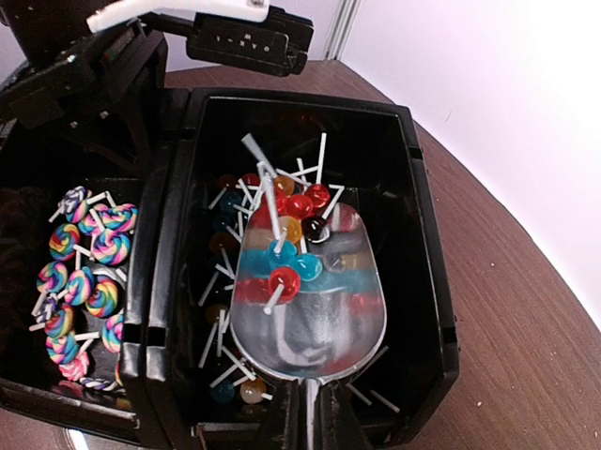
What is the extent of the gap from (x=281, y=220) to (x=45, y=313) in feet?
0.524

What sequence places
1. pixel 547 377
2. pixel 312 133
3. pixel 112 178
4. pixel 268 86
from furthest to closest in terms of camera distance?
pixel 268 86
pixel 547 377
pixel 112 178
pixel 312 133

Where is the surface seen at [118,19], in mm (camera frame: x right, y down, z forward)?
(-72, -79, 90)

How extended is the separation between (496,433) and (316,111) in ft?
1.007

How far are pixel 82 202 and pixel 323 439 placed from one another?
0.203 meters

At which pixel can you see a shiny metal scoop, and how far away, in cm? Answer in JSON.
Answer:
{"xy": [319, 319], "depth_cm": 12.0}

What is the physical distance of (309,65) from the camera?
0.564m

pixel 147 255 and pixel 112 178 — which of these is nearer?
pixel 147 255

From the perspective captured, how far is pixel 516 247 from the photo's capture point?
15.05 inches

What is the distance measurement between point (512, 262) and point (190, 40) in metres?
0.428

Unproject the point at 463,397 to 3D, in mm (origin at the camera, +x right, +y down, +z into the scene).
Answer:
(140, 155, 230)

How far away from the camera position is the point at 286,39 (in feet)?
0.380

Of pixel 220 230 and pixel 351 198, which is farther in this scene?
pixel 351 198

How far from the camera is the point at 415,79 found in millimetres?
522

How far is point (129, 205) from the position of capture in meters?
0.187

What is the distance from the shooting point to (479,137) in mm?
459

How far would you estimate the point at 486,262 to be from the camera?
1.134 ft

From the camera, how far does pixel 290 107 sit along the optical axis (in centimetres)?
15.8
